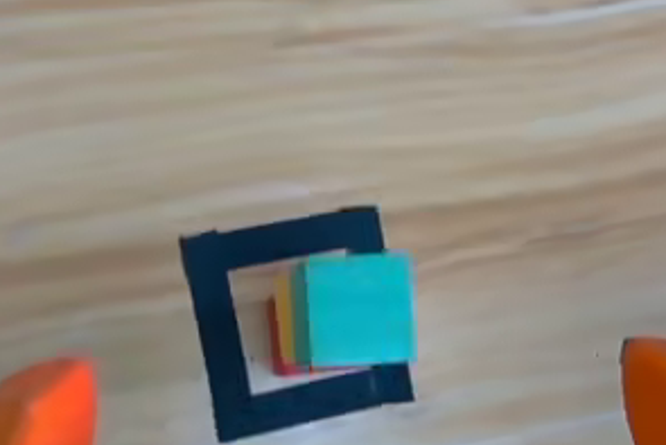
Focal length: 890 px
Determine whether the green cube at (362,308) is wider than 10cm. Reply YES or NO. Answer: NO
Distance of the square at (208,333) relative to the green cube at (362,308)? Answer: 10.9cm
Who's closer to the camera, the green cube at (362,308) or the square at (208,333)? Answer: The green cube
